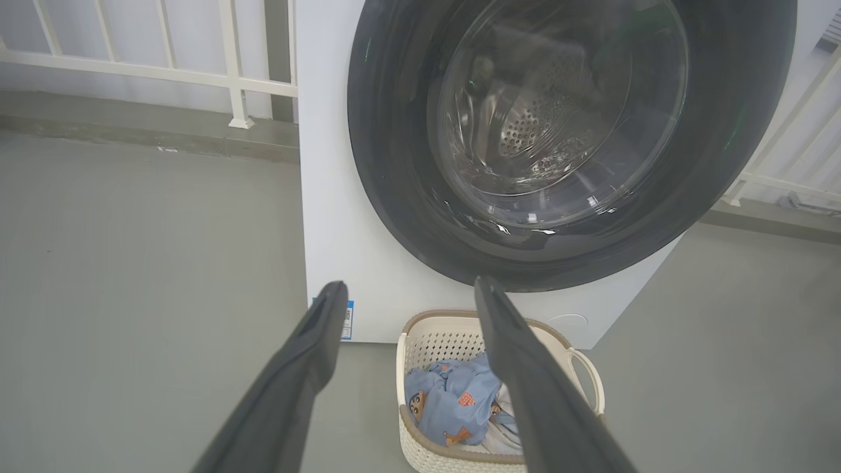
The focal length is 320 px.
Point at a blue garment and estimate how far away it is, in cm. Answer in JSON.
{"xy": [451, 389], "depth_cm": 47.0}
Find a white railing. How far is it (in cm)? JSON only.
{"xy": [751, 176], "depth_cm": 132.0}
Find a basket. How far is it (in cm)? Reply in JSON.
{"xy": [442, 332], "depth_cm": 55.2}
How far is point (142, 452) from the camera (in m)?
0.408
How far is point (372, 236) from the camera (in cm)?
44.7
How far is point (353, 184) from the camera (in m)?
0.397
